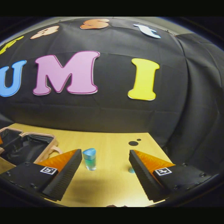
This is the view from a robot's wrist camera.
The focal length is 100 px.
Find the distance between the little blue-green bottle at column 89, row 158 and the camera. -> About 23.2 centimeters from the camera.
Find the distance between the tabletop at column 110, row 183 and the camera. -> About 20.8 centimeters from the camera.
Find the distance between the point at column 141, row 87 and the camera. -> About 46.3 centimeters from the camera.
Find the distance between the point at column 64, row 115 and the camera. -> About 50.3 centimeters from the camera.
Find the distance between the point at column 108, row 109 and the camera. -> About 50.8 centimeters from the camera.
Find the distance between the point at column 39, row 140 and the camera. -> About 37.0 centimeters from the camera.
